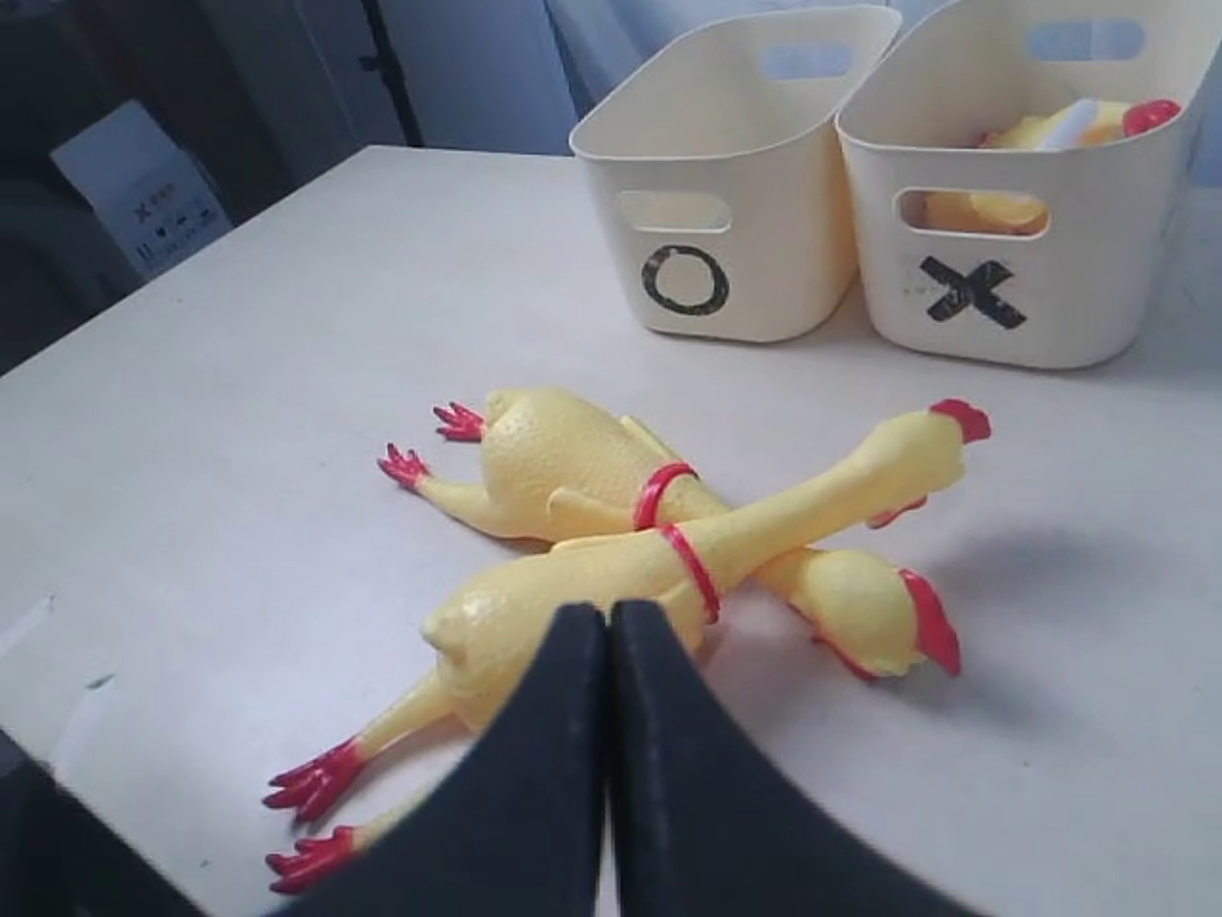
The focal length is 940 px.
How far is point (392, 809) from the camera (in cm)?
43.0
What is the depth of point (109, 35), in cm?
166.1
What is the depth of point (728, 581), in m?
0.416
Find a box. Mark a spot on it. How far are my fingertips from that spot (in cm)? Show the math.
Where the fingertips would meet: at (603, 670), depth: about 12.0 cm
Box: at (144, 182), depth: about 165.4 cm
Forward = object depth - fingertip depth = 165.4 - 12.0 = 153.4 cm
Right of the fingertips: about -80.6 cm
Down from the fingertips: about -44.7 cm
Distance = sqrt(forward^2 + right^2 + down^2) = sqrt(153.4^2 + (-80.6)^2 + (-44.7)^2) = 179.0 cm
